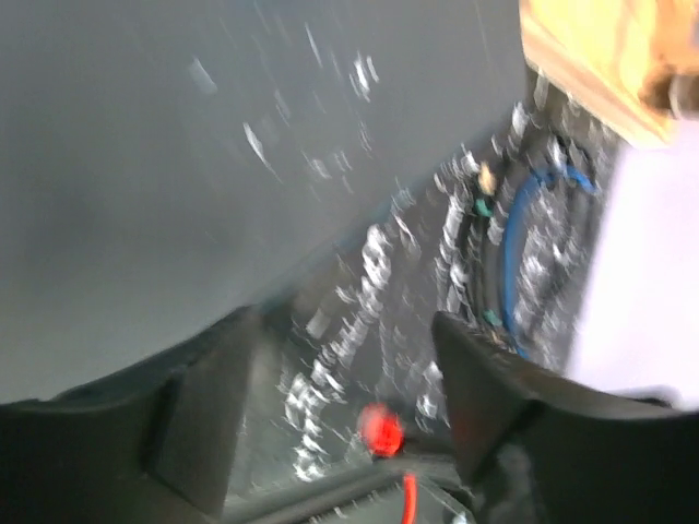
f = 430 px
[INFO] direct distance the surface at (229,230)–the surface at (542,66): 42.8 cm
[INFO] measured depth of the surface at (251,304): 21.8 cm
[INFO] the surface at (229,230) depth value: 20.2 cm
[INFO] the surface at (487,300) distance to camera: 48.9 cm
[INFO] depth at the surface at (210,168): 18.9 cm
